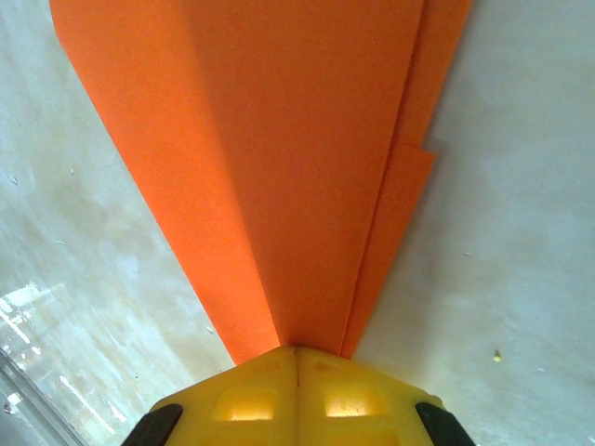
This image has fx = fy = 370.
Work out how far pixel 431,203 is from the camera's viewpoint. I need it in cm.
6.0 cm.
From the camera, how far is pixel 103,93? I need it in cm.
9.3 cm.
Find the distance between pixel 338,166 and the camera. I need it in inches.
2.5 in.
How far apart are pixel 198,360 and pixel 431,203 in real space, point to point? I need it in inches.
3.7 in.
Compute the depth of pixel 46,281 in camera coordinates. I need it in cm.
16.7 cm.
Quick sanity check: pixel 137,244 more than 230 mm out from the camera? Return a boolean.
False
